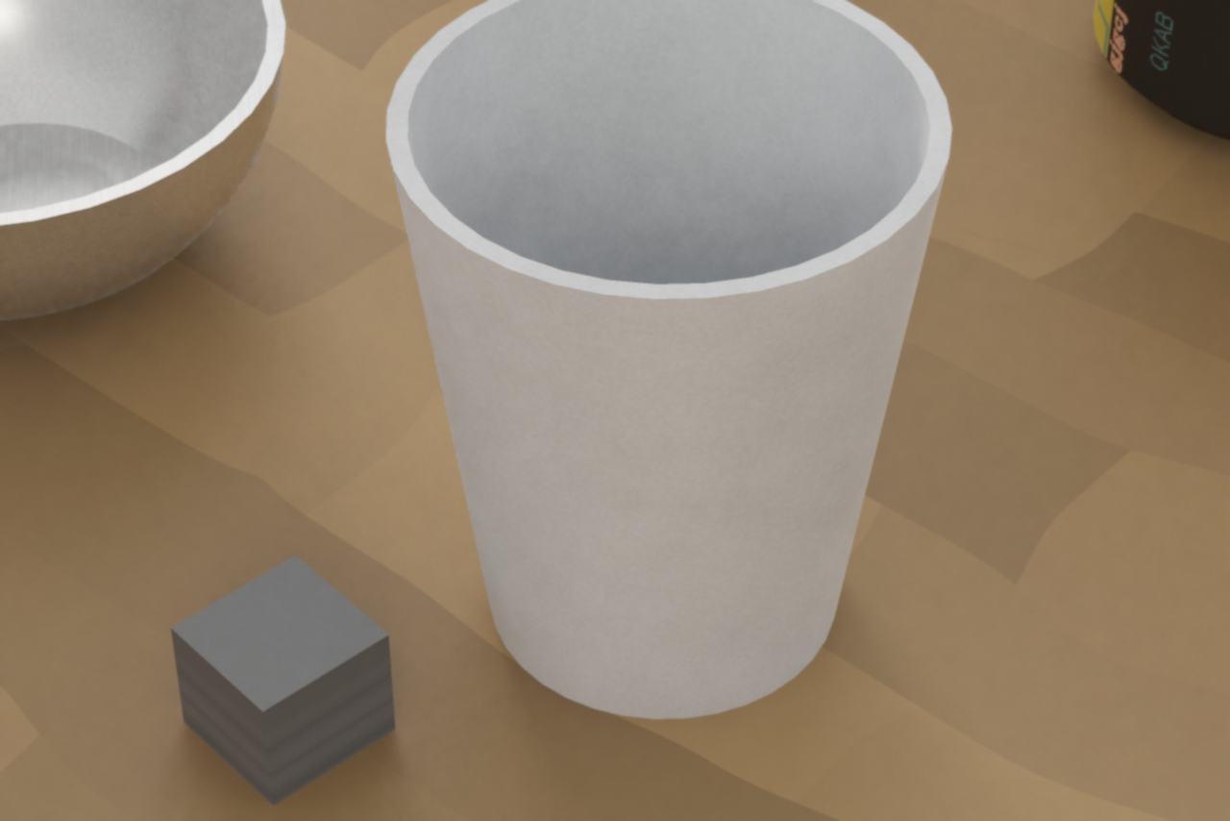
For this image, determine the depth of the block at (284, 679). In m, please.
0.457
For this image, determine the depth of the cup at (666, 406). In m, please.
0.424
For this image, determine the depth of the point at (235, 65). In m, please.
0.568
For this image, determine the depth of the point at (897, 385). In m, please.
0.538
For this image, determine the depth of the point at (352, 632). In m, please.
0.465
For this image, determine the depth of the point at (778, 621). In m, please.
0.469
Find the depth of the point at (959, 540). In m, please.
0.509
Would you say the point at (589, 482) is behind the point at (939, 55), depth-wise, from the camera's view?
No.
